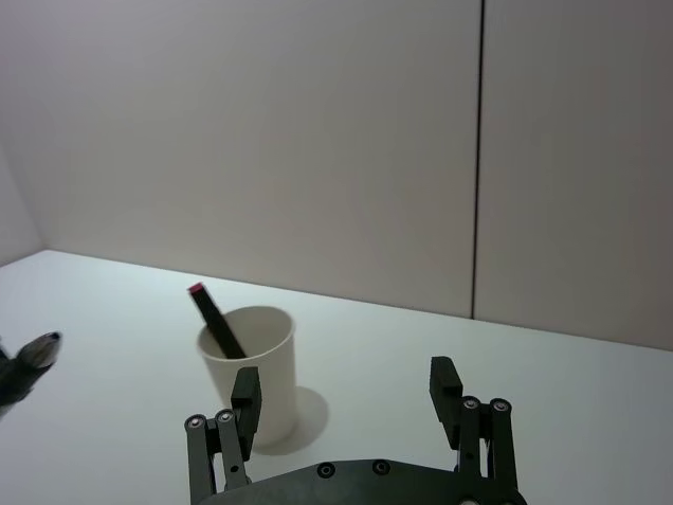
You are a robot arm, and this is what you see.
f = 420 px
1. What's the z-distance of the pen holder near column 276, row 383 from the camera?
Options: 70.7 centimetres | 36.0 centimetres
36.0 centimetres
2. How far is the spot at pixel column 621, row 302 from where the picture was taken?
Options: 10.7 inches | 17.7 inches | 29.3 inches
17.7 inches
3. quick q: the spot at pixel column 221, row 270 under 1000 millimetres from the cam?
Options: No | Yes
Yes
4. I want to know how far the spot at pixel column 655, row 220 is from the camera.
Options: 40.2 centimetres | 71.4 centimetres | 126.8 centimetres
40.2 centimetres
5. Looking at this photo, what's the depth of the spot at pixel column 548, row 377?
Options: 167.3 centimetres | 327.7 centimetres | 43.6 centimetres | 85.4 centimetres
43.6 centimetres
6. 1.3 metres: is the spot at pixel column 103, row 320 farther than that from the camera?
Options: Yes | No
No
